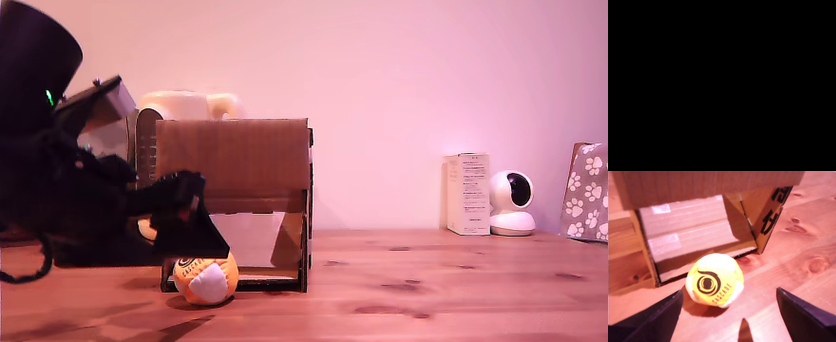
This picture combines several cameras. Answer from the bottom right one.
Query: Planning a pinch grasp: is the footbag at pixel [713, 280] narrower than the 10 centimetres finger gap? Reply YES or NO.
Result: YES
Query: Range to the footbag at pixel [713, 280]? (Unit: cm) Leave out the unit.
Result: 14.1
